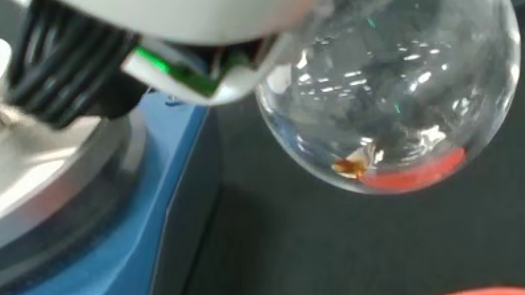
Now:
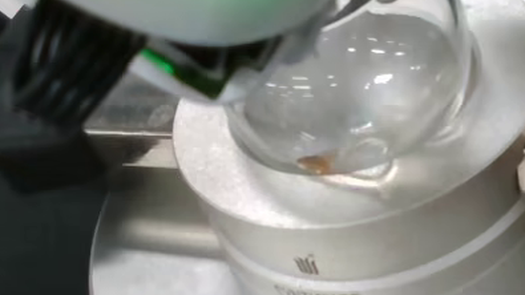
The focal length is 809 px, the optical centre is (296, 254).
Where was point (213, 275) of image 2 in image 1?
out of view
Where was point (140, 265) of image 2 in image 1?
out of view
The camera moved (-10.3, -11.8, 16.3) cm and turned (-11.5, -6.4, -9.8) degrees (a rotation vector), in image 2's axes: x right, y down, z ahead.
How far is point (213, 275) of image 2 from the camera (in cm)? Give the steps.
In image 1: out of view, so can't triangulate
Depth ~ 17.3 cm
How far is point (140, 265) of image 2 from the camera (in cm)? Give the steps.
In image 1: out of view, so can't triangulate
Depth ~ 18.1 cm
